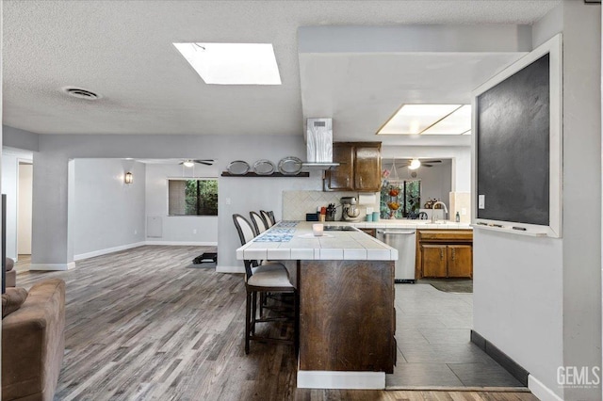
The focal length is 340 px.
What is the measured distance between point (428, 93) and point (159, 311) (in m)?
3.37

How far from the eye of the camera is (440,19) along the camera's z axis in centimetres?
207

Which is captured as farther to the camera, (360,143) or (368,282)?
(360,143)

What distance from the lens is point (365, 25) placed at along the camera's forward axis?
2.13 meters

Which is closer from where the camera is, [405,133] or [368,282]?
[368,282]

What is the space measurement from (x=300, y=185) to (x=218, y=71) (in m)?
2.67

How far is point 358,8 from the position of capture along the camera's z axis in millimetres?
1971

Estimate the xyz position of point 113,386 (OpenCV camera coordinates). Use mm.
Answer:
(-1188, 1176, 2156)

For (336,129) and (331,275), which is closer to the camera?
(331,275)

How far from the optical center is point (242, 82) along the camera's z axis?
10.7ft

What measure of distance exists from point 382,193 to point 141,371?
7.44 m

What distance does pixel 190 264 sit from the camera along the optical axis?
6234 millimetres

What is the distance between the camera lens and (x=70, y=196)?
582 cm

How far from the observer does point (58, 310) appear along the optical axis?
6.79 ft

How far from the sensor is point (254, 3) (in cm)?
193

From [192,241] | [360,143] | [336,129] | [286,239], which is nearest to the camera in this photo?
[286,239]

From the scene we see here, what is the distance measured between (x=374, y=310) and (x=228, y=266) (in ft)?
12.3

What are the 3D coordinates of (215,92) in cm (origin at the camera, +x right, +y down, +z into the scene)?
(-89, -111, 350)

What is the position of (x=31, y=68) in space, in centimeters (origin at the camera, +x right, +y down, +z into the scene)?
(-228, -112, 288)

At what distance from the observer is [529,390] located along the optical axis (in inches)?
82.9

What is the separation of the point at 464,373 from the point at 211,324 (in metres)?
2.15

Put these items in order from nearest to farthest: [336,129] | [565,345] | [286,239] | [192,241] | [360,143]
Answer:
[565,345]
[286,239]
[336,129]
[360,143]
[192,241]

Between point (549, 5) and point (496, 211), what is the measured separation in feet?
4.28
